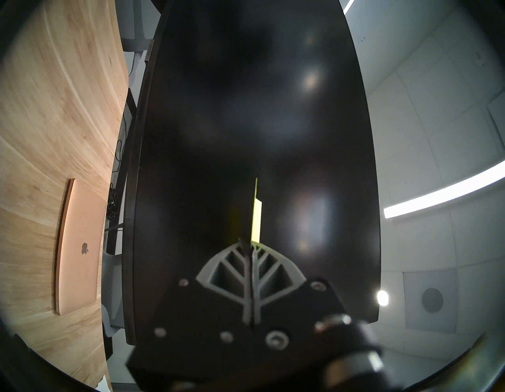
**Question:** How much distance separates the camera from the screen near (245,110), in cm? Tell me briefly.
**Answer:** Estimated at 26.4 centimeters.

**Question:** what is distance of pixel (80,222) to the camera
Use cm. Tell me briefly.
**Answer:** Depth: 40.6 centimeters.

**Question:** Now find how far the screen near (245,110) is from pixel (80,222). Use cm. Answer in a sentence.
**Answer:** My estimate is 46.8 centimeters.

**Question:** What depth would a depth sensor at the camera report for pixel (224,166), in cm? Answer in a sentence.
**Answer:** It's about 24.8 centimeters away.

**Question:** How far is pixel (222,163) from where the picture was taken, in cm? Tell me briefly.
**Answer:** Around 24.8 centimeters.

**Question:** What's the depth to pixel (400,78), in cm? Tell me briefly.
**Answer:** 178.5 centimeters.

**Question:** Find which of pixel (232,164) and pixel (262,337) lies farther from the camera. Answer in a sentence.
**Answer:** Pixel (232,164) is farther.

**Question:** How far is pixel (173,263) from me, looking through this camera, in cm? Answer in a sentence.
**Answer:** The camera is 22.1 centimeters from pixel (173,263).

